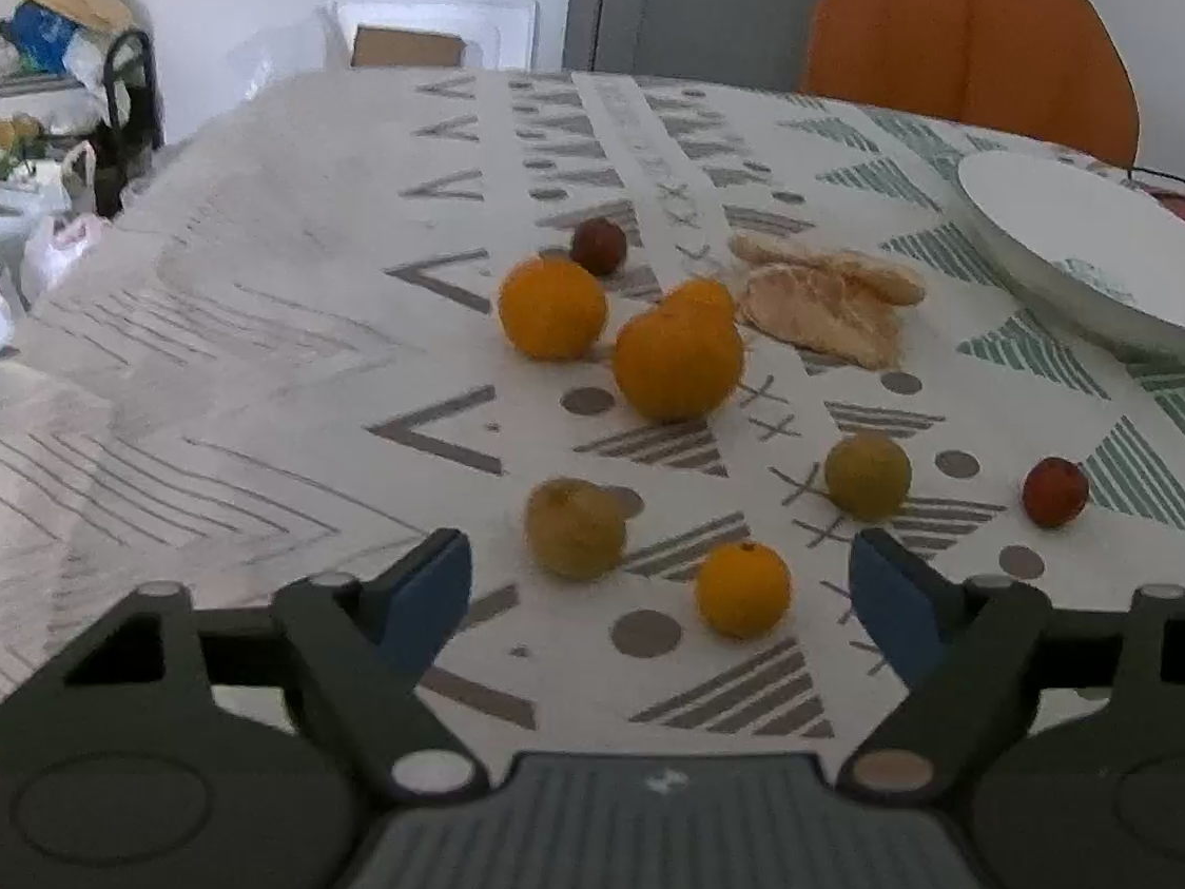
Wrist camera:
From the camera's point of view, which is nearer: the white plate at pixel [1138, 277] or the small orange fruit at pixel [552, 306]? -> small orange fruit
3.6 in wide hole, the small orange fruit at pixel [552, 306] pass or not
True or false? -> True
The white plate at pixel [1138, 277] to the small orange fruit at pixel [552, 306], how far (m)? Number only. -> 0.369
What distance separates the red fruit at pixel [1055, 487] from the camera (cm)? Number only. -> 24.5
